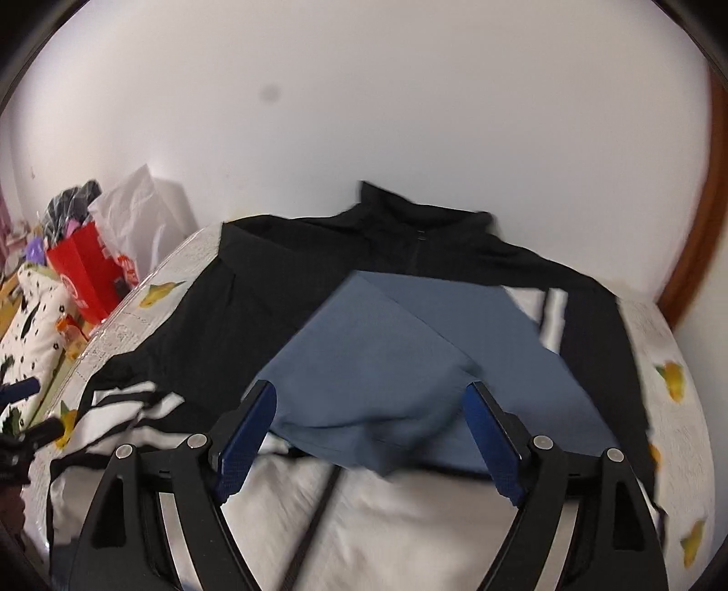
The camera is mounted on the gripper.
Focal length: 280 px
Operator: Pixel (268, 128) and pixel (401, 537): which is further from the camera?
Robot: pixel (268, 128)
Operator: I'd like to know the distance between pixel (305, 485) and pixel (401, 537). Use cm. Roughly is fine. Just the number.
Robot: 8
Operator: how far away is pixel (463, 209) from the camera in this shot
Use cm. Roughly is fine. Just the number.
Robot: 39
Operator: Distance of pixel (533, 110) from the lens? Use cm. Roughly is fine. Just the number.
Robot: 26
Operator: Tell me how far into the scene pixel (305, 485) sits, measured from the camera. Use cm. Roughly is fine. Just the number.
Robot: 17
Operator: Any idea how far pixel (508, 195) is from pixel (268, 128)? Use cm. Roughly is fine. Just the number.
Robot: 40
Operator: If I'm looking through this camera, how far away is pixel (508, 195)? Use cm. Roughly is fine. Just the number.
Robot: 36
